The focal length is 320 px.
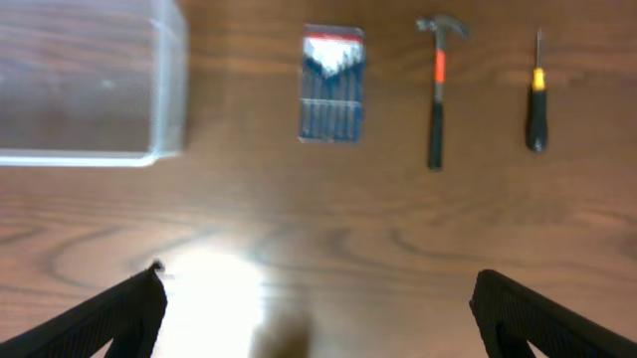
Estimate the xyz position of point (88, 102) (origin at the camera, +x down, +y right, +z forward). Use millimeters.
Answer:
(-85, -258, 363)

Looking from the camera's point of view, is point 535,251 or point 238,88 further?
point 535,251

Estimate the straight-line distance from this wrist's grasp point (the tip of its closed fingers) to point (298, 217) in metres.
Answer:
0.293

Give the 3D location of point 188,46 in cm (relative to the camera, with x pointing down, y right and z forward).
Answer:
(-15.2, -14.7, 37.1)

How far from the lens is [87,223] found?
36.9 cm

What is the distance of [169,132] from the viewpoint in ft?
1.073

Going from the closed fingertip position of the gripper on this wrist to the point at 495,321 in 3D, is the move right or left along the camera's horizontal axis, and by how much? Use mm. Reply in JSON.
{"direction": "right", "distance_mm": 46}

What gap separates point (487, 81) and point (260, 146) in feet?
0.953

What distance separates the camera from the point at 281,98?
1.247 feet

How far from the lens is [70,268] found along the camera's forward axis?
36.9 centimetres

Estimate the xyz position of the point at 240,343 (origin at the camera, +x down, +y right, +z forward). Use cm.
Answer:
(20.0, -9.1, 38.7)

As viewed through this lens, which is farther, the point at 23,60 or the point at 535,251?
the point at 535,251

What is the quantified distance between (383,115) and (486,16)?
0.587 feet

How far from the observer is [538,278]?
0.411 metres

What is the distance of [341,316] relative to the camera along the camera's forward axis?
1.293ft

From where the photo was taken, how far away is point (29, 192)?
0.363 metres

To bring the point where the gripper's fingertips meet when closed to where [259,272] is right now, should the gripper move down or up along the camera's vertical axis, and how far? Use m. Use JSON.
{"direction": "down", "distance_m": 0.079}

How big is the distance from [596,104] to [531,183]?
13.2cm

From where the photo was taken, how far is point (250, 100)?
1.239 ft

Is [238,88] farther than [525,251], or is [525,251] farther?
[525,251]

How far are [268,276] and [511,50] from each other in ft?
1.342

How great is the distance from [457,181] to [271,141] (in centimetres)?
23.3

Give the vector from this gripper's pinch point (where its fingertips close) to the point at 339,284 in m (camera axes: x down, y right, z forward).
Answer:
(0.096, 0.030, 0.298)

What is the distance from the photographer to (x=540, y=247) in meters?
0.409

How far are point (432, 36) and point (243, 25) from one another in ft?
0.744
